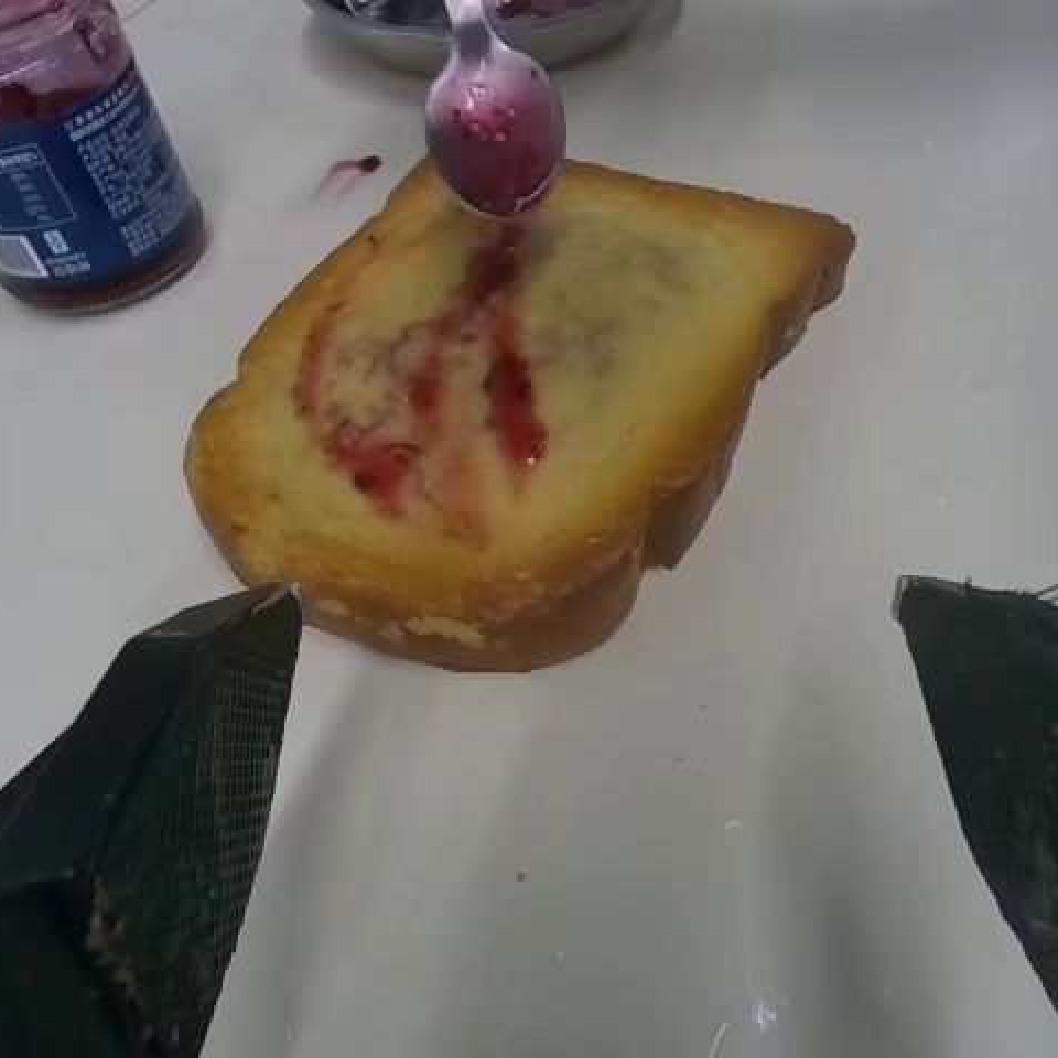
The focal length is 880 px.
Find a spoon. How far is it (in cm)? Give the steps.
Pixel: (492, 122)
Endpoints: (426, 109), (563, 109)
Apparent size = 563 - 426 = 137 px
Actual size ~ 2.7 cm
Depth = focal length * actual size / apparent size = 880 * 2.7 / 137 = 17.3 cm
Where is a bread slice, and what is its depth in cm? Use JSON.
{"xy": [510, 411], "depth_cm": 17.0}
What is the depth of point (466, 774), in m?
0.146
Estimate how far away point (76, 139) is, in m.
0.202
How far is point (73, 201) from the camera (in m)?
0.211
